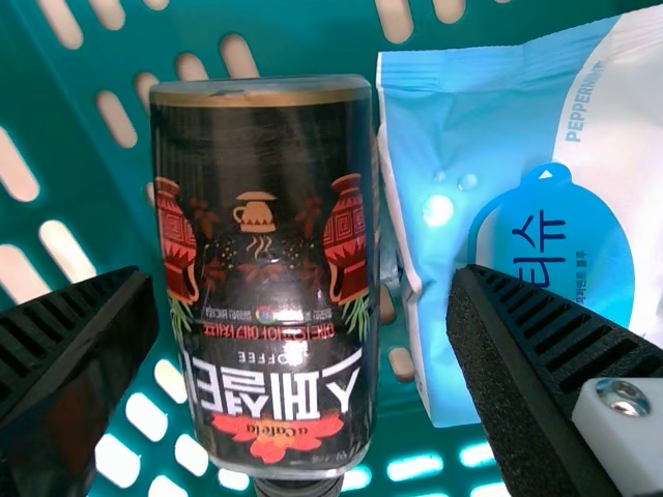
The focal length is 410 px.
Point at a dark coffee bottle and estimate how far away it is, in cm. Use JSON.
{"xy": [263, 237], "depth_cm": 9.9}
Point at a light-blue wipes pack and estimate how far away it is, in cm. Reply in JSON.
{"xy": [435, 155], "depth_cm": 11.2}
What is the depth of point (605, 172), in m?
0.105
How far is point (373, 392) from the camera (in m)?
0.132
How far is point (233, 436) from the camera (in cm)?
12.1
